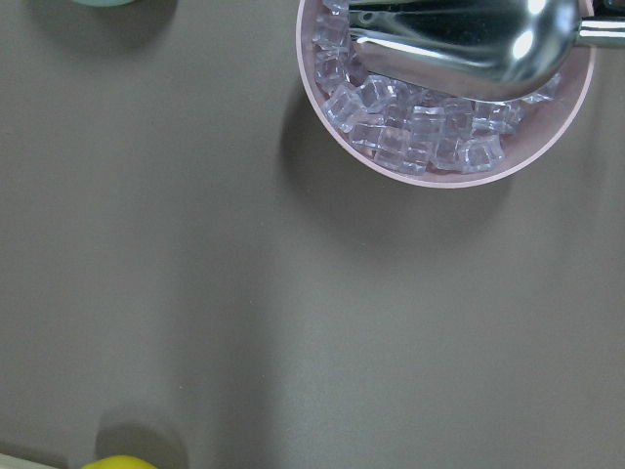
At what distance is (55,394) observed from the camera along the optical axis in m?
0.390

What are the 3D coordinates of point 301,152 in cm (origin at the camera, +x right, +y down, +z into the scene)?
(-1.1, -7.0, 39.2)

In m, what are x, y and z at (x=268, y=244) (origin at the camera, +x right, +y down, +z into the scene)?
(-0.040, 0.010, 0.391)

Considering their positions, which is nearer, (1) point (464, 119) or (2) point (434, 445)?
(1) point (464, 119)

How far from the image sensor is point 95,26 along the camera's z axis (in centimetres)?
39.1

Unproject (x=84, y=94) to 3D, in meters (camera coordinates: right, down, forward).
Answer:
(-0.199, -0.120, 0.391)

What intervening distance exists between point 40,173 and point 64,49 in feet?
0.360

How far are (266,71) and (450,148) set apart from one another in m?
0.171

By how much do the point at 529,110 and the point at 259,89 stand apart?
8.59 inches

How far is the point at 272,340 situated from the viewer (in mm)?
391

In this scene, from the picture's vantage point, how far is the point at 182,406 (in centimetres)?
39.1

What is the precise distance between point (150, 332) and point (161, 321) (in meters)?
0.013

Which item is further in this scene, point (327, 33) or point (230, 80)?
point (230, 80)

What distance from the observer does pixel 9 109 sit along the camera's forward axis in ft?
1.280

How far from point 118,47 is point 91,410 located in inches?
12.44

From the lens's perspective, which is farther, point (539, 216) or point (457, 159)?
point (539, 216)

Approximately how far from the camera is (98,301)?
0.391 metres

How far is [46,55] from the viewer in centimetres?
39.0

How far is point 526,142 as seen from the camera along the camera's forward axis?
0.325 meters

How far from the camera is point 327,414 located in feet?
1.284

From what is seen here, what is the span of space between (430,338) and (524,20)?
25.2cm
